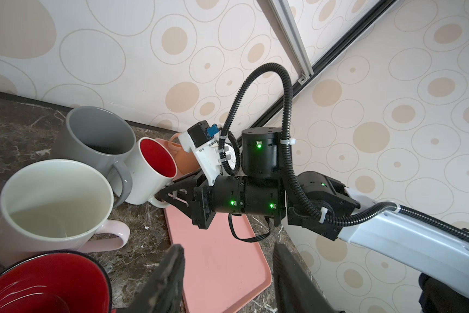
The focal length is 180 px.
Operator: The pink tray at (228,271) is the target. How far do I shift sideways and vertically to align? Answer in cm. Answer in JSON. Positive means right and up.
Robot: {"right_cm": 0.2, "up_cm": -30.0}
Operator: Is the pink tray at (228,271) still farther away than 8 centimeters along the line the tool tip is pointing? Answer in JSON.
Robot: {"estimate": true}
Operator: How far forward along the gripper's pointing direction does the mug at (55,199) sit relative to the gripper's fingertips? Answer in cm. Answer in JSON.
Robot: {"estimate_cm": 9.9}
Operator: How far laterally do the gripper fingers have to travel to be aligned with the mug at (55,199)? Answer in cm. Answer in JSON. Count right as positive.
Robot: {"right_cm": -19.0}
